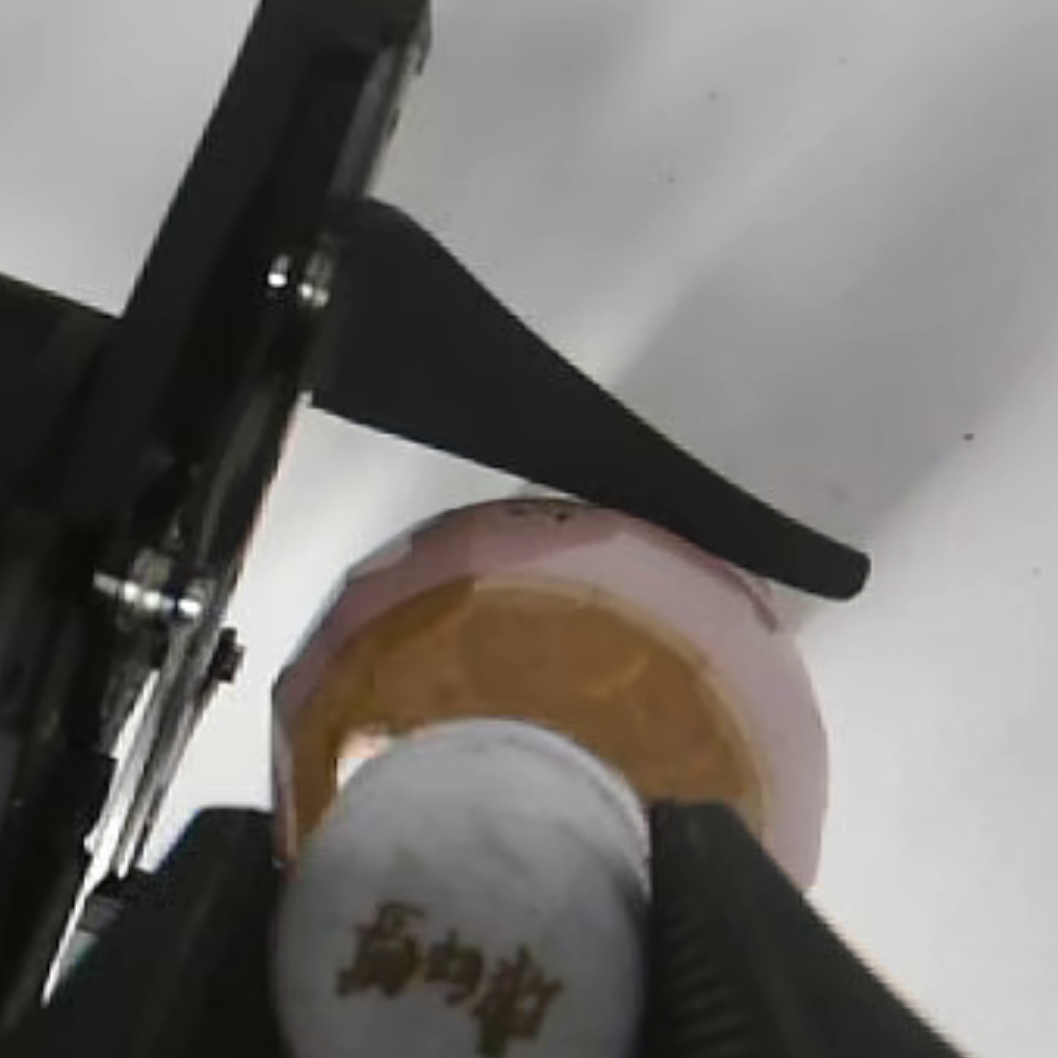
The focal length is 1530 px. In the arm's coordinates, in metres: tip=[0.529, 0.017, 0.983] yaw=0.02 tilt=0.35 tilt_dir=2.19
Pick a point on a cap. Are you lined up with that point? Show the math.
Cap: pixel (460, 981)
Where the gripper would land: (466, 922)
Gap right in the image ≈ 0.002 m
Gap up in the image ≈ 0.000 m
Image right, in the arm's axes = (cos(yaw), sin(yaw)) = (cos(0.02), sin(0.02)) = (1.000, 0.020)
Image up, in the arm's axes = (-sin(yaw), cos(yaw)) = (-0.020, 1.000)
Move = gap right × image right + gap up × image up = 0.002 × (1.000, 0.020) + 0.000 × (-0.020, 1.000) = (0.002, 0.000) m
Goal = tip + move = (0.529, 0.017) + (0.002, 0.000) = (0.531, 0.017) m
Distance to move = √(0.002² + 0.000²) = 0.002 m
Lined up (within 0.02 m)? 0.002 < 0.02, so yes
